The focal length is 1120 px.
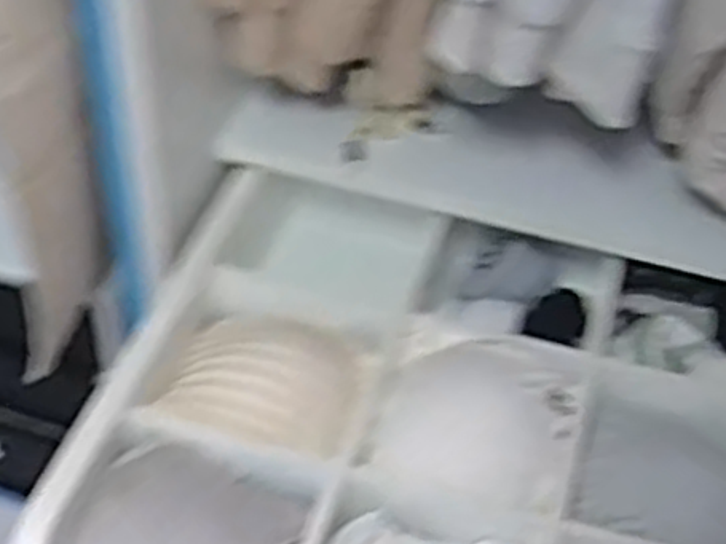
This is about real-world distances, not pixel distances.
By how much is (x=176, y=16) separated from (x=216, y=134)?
94 mm

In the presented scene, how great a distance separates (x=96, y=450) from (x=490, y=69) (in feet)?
1.11

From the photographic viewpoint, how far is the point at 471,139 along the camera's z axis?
0.83m

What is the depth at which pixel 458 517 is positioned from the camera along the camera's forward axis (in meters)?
0.67

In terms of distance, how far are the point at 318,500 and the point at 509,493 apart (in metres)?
0.12

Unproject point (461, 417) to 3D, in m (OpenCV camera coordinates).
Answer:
(0.064, 0.094, 0.711)

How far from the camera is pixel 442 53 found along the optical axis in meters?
0.69

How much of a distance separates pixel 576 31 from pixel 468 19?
0.212 ft

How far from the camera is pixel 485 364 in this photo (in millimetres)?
731

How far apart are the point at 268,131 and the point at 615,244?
0.26 metres

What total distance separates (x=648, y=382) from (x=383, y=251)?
0.958ft

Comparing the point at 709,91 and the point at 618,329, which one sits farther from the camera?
the point at 618,329

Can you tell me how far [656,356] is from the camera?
2.540 feet

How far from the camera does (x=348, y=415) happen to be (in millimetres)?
721

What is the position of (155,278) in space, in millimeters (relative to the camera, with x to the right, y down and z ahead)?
(-148, 5, 809)

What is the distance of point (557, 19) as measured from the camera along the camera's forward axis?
659mm

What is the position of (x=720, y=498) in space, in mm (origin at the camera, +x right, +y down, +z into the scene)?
(232, 147, 705)

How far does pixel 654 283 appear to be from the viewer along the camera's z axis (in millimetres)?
793

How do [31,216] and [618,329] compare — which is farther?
[618,329]

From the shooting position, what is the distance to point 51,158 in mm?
699
